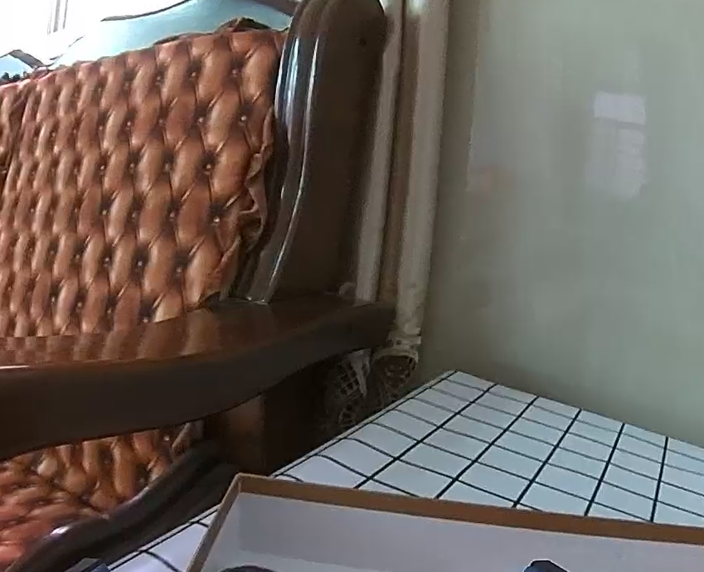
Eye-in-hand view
### Depth reading at the box @ [484, 515]?
287 mm.

### Depth reading at the point at [371, 91]?
642 mm.

### Depth reading at the point at [261, 111]?
574 mm.

### Depth reading at the point at [638, 89]?
565 mm.

### Depth reading at the point at [128, 543]?
443 mm.

